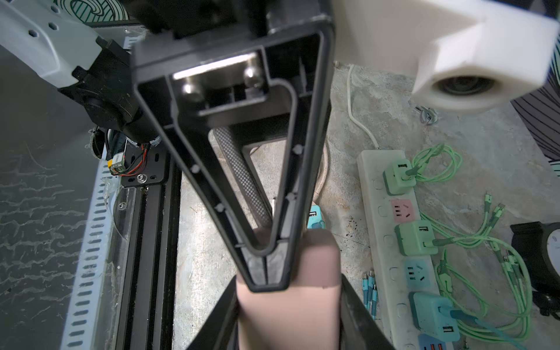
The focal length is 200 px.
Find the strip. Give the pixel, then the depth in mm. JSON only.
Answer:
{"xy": [391, 230], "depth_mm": 302}

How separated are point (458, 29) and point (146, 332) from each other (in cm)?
15.9

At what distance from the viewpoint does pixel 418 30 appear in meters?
0.073

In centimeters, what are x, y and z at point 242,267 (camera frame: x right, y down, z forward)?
(-1.6, 3.2, 7.0)

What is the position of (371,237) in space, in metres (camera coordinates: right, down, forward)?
(0.132, 0.097, 0.312)

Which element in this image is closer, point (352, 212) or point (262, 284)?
point (262, 284)

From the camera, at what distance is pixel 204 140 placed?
2.85 inches

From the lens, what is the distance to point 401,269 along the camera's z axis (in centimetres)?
28.3

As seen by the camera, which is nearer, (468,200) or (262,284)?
(262,284)

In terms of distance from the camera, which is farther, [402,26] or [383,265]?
[383,265]

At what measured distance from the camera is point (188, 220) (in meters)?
0.325

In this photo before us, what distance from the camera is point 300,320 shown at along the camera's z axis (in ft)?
0.242

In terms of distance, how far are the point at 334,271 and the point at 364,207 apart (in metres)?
0.293

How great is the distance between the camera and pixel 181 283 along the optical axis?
0.293 m

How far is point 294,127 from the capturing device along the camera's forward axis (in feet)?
0.197

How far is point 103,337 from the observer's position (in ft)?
0.196

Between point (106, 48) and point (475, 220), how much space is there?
1.959 feet

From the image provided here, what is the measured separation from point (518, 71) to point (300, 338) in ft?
0.382
